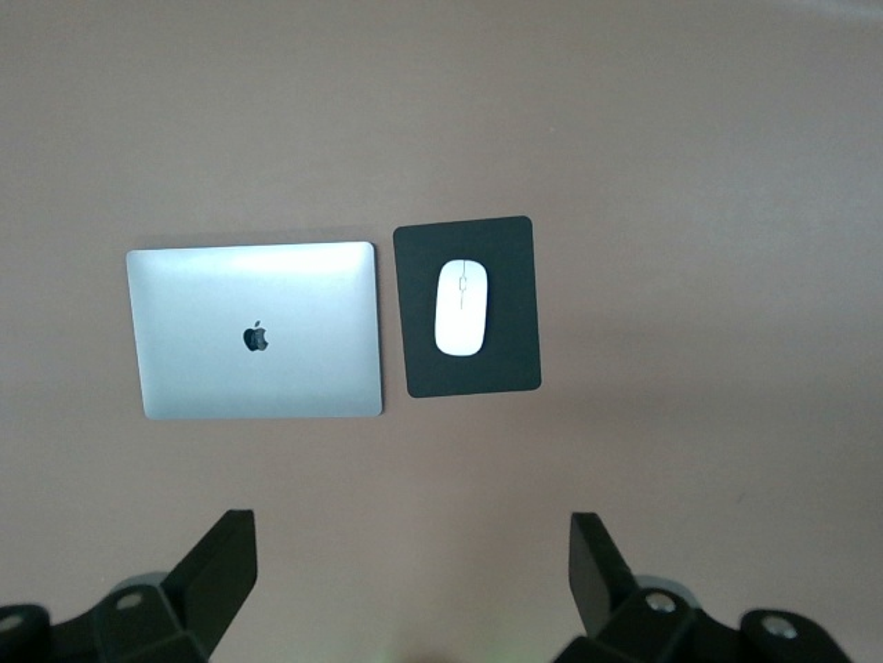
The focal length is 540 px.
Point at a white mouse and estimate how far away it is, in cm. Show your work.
Location: (461, 300)
Endpoints: (457, 356), (464, 261)
Size in the image = √((464 − 457)² + (356 − 261)²) = 95 px
Physical size ≈ 11.2 cm
Depth = focal length × physical size ÷ size in the image = 540 × 11.2 ÷ 95 = 63.7 cm
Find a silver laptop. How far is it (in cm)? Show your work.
Location: (253, 332)
Endpoints: (135, 337), (376, 328)
Size in the image = √((376 − 135)² + (337 − 328)²) = 241 px
Physical size ≈ 30.2 cm
Depth = focal length × physical size ÷ size in the image = 540 × 30.2 ÷ 241 = 67.7 cm
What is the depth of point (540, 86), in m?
0.602
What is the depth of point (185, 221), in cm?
63.9
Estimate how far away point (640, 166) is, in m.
0.611
